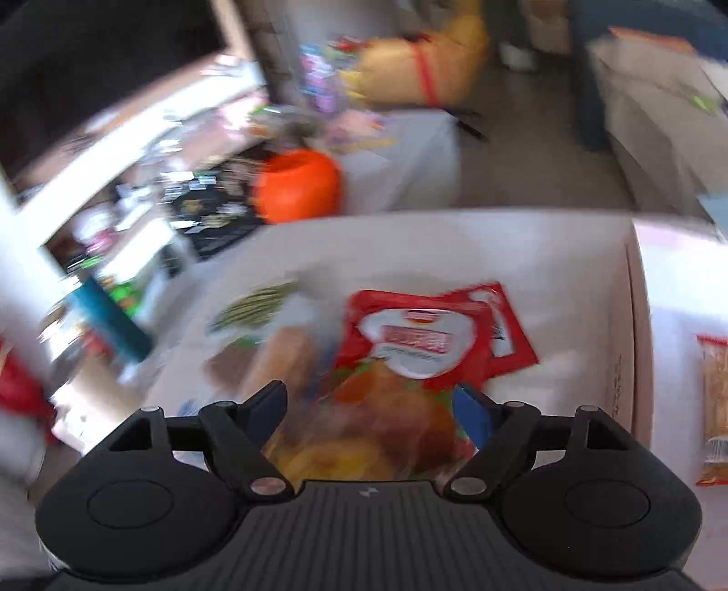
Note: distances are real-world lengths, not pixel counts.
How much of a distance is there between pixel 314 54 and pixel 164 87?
68.97 inches

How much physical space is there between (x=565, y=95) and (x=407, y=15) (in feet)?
7.37

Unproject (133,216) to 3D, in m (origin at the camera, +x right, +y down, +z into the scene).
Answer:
(-1.304, -0.503, 1.510)

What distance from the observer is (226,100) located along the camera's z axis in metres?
1.70

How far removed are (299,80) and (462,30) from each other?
63.42 inches

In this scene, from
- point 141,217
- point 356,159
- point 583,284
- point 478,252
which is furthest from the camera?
point 141,217

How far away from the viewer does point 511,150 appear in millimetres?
1491

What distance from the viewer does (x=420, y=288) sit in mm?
257

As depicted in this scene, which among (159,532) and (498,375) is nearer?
(159,532)

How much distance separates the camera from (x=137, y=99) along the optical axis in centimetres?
125.2

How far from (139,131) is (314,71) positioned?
1.87 metres

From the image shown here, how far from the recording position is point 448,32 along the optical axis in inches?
49.30

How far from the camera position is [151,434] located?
0.07 m

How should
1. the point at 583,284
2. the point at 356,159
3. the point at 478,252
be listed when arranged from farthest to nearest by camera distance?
the point at 356,159
the point at 478,252
the point at 583,284

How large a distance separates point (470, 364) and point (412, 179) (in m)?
0.56

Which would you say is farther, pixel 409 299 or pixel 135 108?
pixel 135 108

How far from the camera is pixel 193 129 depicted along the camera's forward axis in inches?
22.47

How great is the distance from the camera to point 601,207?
105.6cm

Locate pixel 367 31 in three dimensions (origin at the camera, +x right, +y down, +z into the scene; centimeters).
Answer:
(-0.8, -320.3, 299.1)

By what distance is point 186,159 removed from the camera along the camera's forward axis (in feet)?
1.91

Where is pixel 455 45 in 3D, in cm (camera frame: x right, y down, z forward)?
(41.0, -123.9, 121.6)

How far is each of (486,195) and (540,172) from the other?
0.33 meters

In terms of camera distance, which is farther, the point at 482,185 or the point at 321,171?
the point at 482,185
